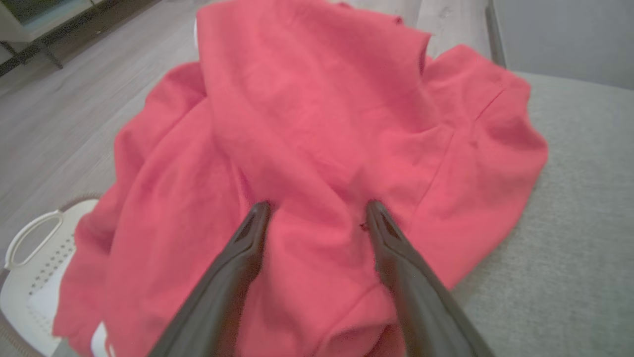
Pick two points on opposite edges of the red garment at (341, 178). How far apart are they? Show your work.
Physical size ≈ 22.2 cm
Edges: (116, 178), (537, 178)
Size in the image = 537 − 116 = 421 px
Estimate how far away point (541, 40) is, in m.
0.501
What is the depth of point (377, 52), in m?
0.132
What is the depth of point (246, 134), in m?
0.105
